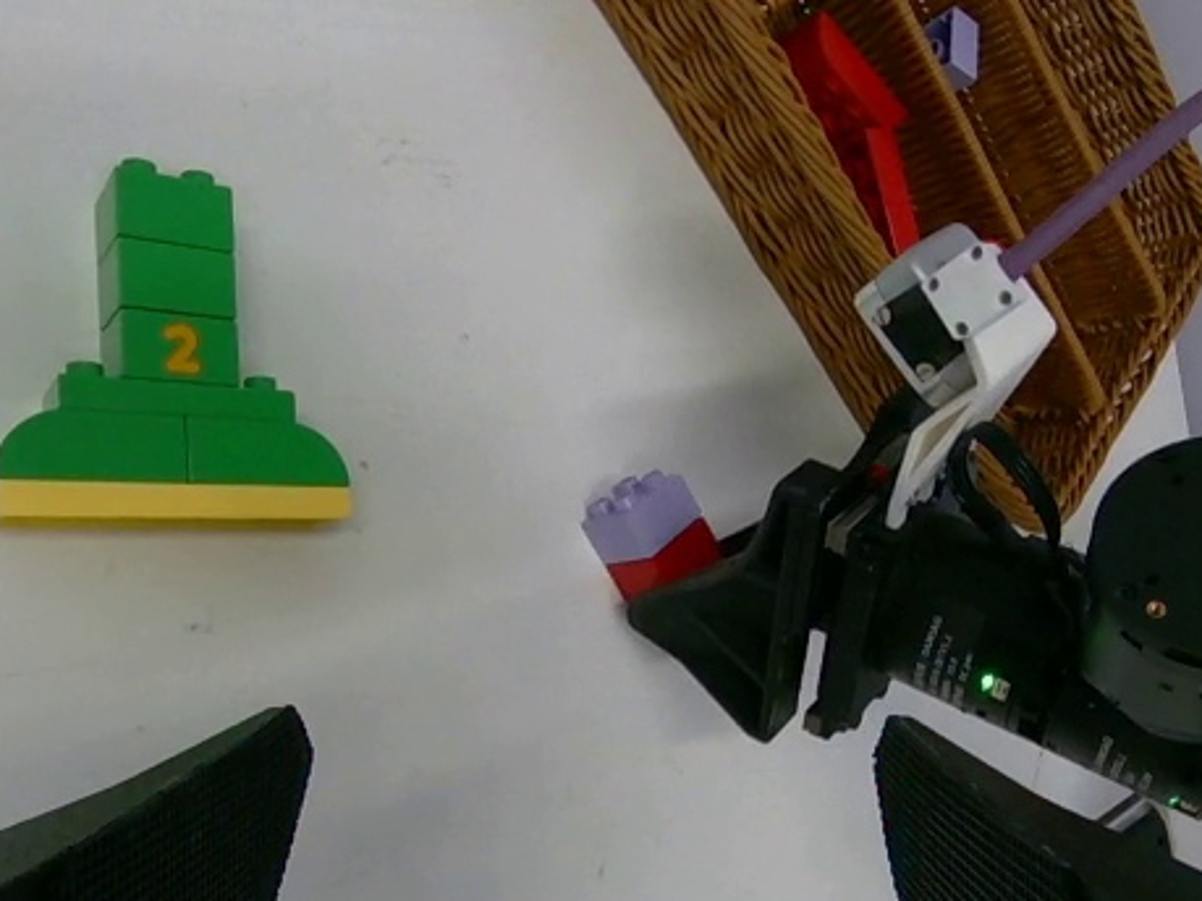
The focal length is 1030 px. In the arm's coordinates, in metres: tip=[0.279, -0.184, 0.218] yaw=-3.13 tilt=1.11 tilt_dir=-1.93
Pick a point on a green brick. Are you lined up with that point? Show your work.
Green brick: pixel (145, 205)
Spot straight below the gripper: (213, 717)
Error right in the image ~ -0.035 m
Error up in the image ~ 0.139 m
Image right, in the arm's axes = (cos(yaw), sin(yaw)) = (cos(-3.13), sin(-3.13)) = (-1.000, -0.012)
Image up, in the arm's axes = (-sin(yaw), cos(yaw)) = (0.012, -1.000)
Move = error right * image right + error up * image up = -0.035 * (-1.000, -0.012) + 0.139 * (0.012, -1.000) = (0.037, -0.139) m
New position = tip + move = (0.279, -0.184) + (0.037, -0.139) = (0.316, -0.323) m
Distance to move = sqrt(0.037**2 + (-0.139)**2) = 0.144 m
Lined up (within 0.02 m)? 0.144 >= 0.02, so no
